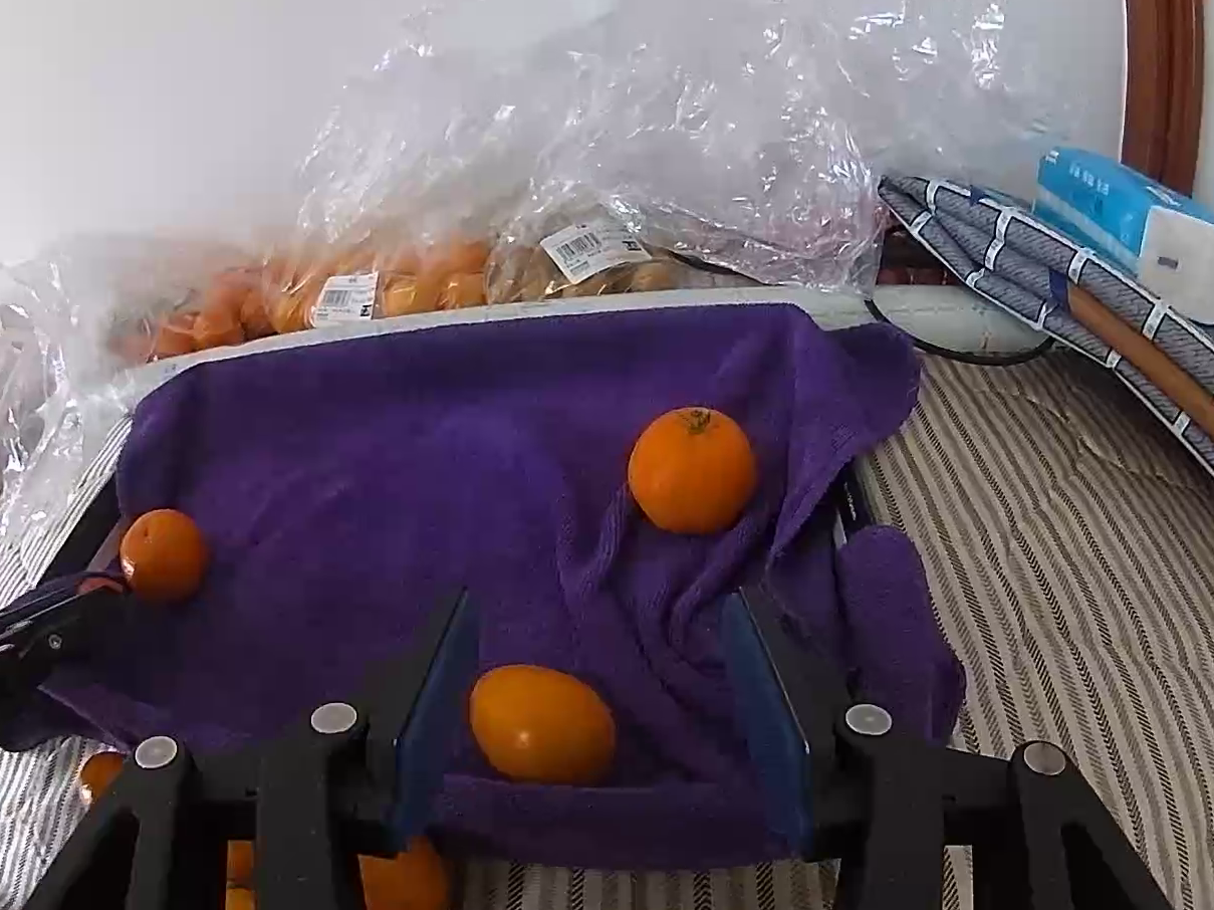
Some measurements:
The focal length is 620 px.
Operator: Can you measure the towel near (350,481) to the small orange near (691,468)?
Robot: Around 0.151 meters.
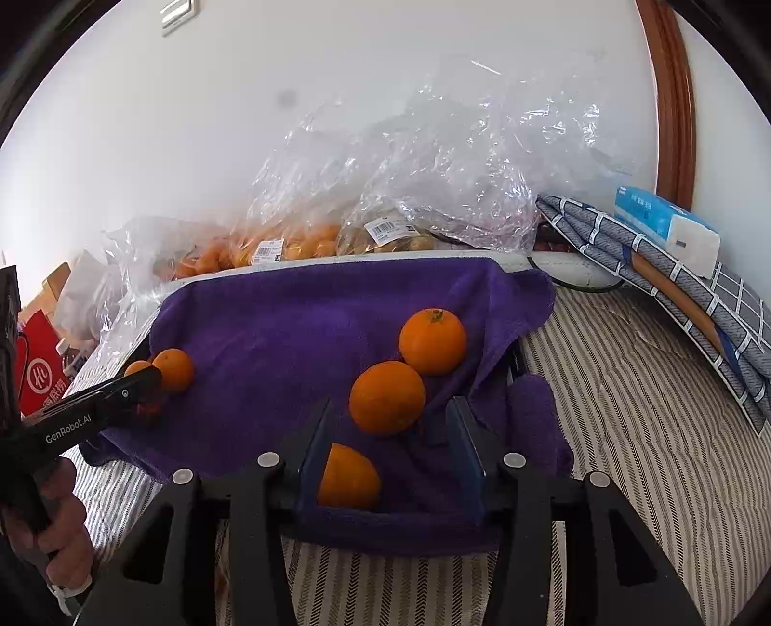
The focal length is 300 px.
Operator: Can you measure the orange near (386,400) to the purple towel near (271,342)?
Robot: Around 0.141 meters.
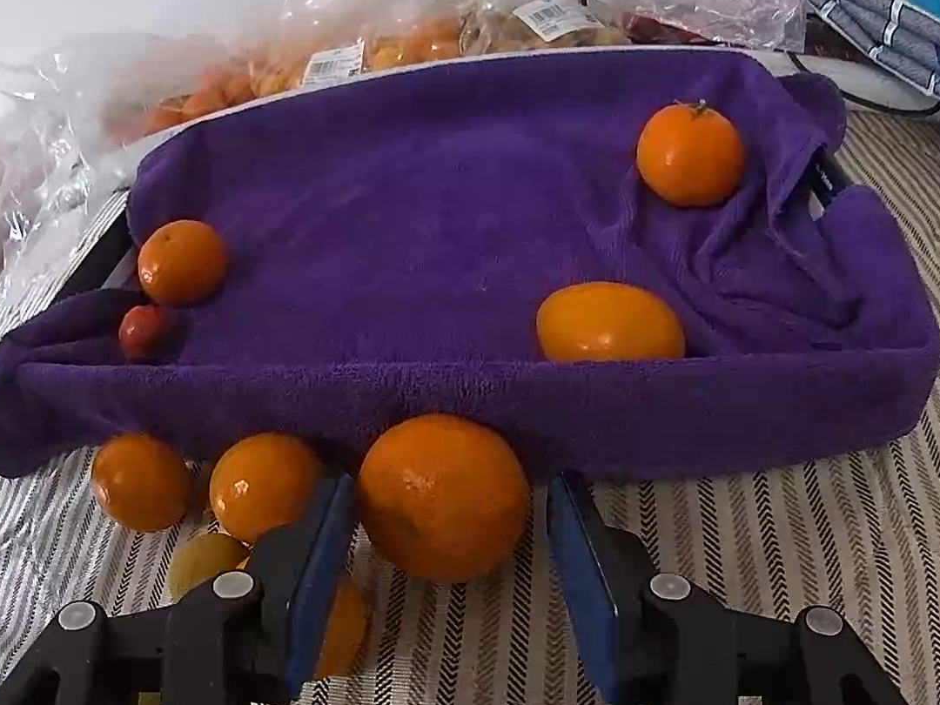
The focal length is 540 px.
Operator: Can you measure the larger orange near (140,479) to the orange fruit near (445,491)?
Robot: Around 0.097 meters.
